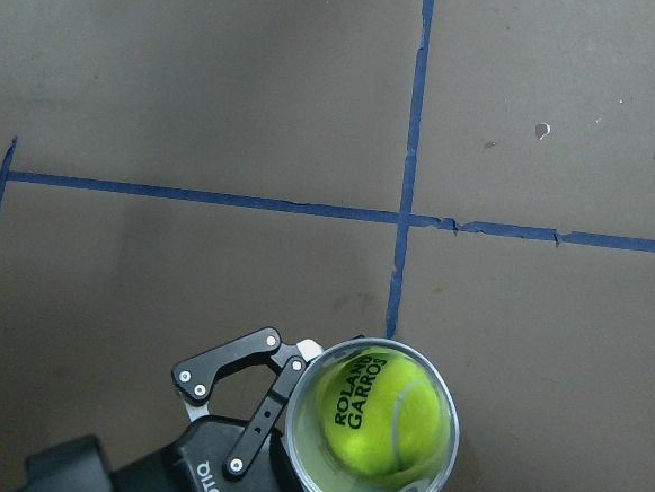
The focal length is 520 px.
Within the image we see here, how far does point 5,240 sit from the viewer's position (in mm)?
506

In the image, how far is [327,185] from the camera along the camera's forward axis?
47.0cm

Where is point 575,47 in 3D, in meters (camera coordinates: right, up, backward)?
(0.218, 0.174, -0.458)

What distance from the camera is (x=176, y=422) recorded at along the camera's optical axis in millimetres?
454

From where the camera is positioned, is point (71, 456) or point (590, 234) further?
point (590, 234)

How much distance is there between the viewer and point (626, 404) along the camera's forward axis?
1.335 ft

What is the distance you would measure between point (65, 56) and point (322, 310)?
0.371 m

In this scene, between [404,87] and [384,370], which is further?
[404,87]

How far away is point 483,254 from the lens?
44.1 centimetres

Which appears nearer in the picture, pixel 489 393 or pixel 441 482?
pixel 441 482

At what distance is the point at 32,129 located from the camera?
522 mm

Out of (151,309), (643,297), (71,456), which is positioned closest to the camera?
(71,456)

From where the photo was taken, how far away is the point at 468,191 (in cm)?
45.1

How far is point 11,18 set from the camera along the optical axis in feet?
1.794

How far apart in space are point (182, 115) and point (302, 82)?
121 millimetres

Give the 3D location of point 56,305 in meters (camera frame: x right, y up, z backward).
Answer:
(-0.254, -0.055, -0.487)

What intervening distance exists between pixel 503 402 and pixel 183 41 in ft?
1.456

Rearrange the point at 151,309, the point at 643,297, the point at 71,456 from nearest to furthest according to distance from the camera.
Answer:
the point at 71,456 < the point at 643,297 < the point at 151,309

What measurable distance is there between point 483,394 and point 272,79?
1.108 ft

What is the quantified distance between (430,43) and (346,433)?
364 millimetres

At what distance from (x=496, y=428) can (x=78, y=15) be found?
562 mm

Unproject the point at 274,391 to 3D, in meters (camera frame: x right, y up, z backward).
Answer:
(-0.027, -0.074, -0.265)

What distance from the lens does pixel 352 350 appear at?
0.857 ft
